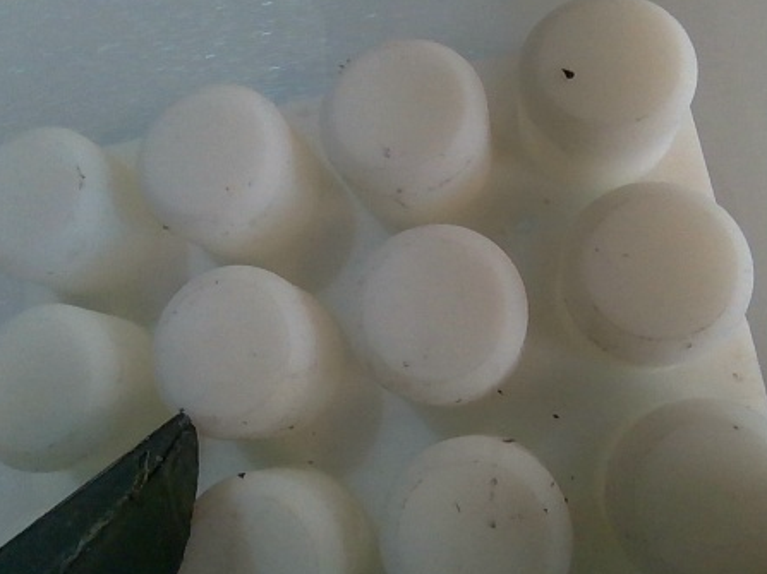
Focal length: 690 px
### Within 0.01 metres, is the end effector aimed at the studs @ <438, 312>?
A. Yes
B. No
B

